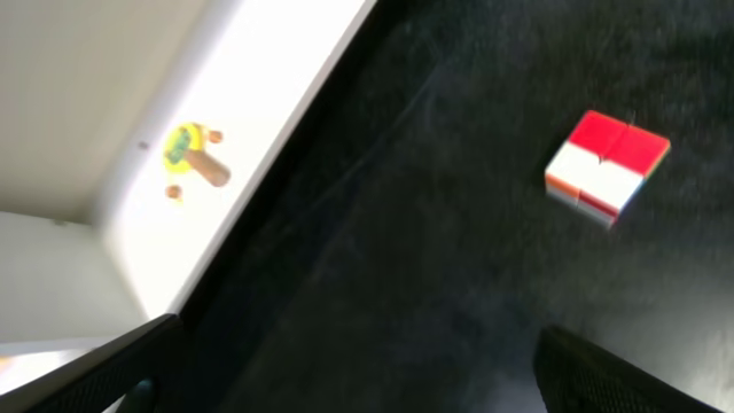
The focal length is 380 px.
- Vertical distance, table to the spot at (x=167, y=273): 8.8 centimetres
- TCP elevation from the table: 22.1 centimetres
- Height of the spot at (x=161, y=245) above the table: 8.7 centimetres
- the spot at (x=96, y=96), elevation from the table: 13.9 centimetres
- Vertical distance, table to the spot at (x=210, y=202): 8.7 centimetres
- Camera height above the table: 31.3 centimetres
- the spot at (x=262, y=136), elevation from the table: 8.7 centimetres
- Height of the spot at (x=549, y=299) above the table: 0.0 centimetres
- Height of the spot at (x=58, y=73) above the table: 17.4 centimetres
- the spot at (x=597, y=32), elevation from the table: 0.0 centimetres
